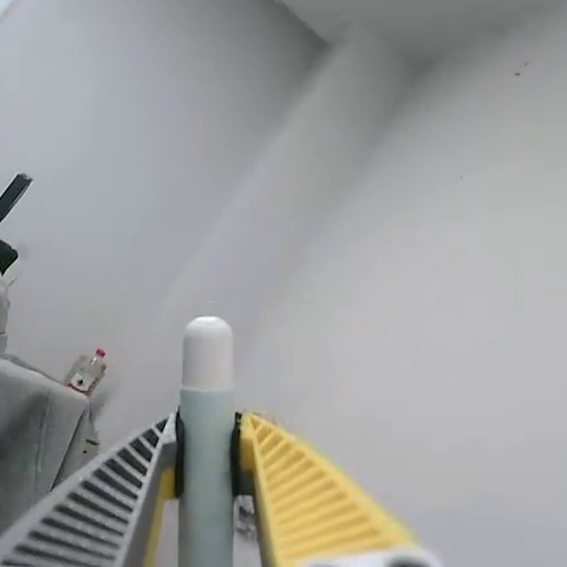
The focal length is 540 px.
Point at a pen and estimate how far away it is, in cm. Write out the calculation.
Location: (208, 449)
Edge pixels: (183, 441), (230, 442)
Size in the image = √((230 − 183)² + (442 − 441)²) = 47 px
True size ≈ 1.1 cm
Distance from the camera = focal length × true size ÷ size in the image = 540 × 1.1 ÷ 47 = 12.6 cm
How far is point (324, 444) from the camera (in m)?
1.10
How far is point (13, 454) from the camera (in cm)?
59.8
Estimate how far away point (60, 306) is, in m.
1.80
